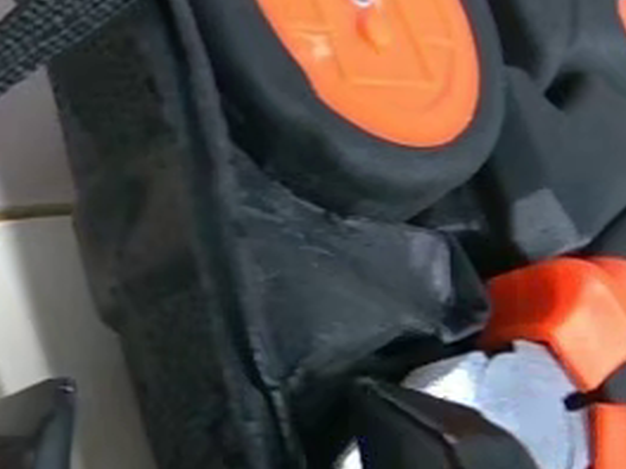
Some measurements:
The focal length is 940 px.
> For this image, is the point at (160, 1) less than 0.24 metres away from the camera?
yes
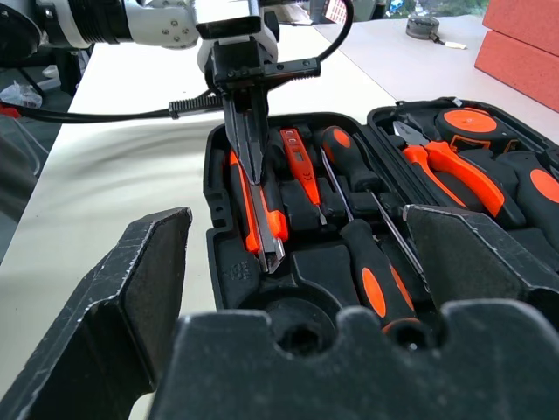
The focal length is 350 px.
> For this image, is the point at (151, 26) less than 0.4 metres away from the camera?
yes
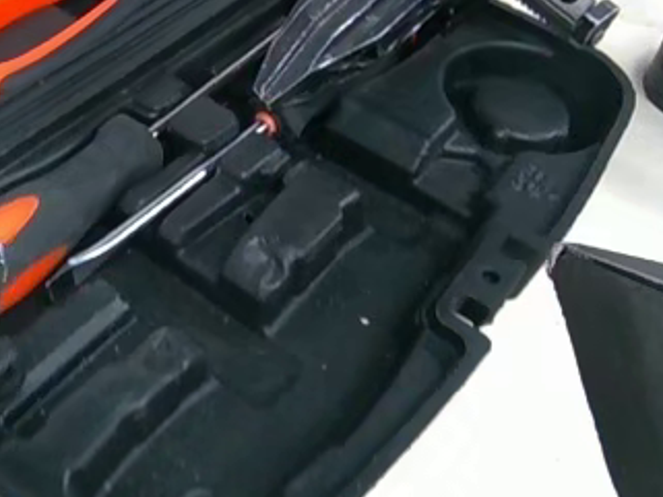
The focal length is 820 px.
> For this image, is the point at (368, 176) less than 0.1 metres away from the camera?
no
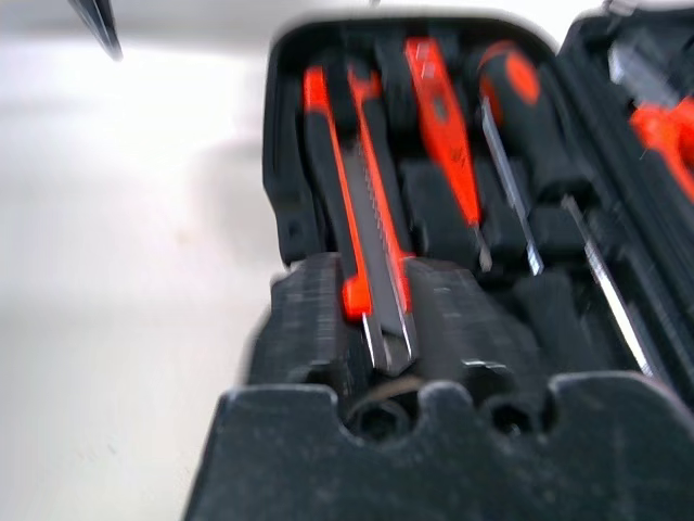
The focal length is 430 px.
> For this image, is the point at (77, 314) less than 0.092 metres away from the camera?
no
